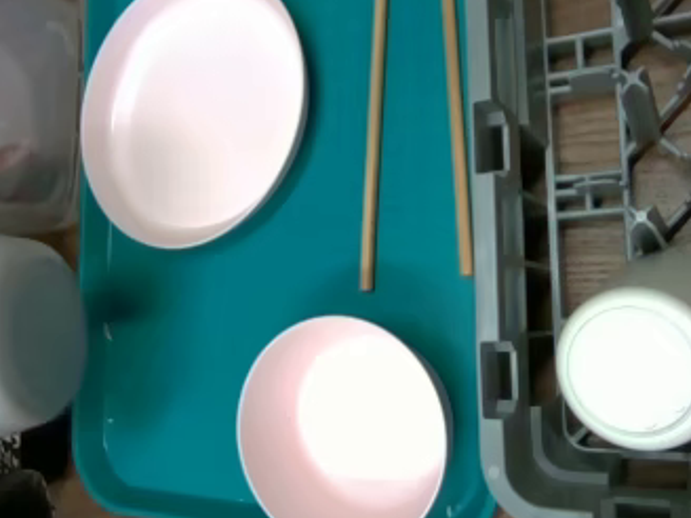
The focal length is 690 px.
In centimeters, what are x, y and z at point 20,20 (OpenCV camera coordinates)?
(-22.1, -16.3, 47.3)

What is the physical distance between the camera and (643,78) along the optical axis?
24.7 centimetres

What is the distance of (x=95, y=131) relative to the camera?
488 mm

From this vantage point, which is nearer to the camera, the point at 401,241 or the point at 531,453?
the point at 531,453

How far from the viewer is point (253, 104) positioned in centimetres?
44.0

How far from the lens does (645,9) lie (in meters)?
0.292

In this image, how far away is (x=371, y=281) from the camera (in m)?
0.390

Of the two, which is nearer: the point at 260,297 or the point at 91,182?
the point at 260,297

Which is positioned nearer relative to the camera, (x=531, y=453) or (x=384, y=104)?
(x=531, y=453)

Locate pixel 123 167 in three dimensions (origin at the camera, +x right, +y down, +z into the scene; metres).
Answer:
(-0.155, -0.064, 0.486)

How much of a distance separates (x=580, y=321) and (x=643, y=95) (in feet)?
0.293

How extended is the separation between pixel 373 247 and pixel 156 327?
17.1cm

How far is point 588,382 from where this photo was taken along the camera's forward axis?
0.233 meters

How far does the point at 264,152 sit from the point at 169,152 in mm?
79

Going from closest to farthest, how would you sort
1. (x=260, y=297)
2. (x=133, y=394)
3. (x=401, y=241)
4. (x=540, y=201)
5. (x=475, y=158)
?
(x=475, y=158) → (x=540, y=201) → (x=401, y=241) → (x=260, y=297) → (x=133, y=394)

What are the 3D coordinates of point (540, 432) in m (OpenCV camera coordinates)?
(0.082, 0.074, 0.285)

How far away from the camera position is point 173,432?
455 millimetres

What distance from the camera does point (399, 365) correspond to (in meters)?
0.361

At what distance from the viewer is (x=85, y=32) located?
509mm

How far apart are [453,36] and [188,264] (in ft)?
0.733

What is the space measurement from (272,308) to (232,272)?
0.039 m

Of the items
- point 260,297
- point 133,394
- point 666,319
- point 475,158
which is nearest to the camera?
point 666,319

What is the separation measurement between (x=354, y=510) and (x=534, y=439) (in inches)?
5.08
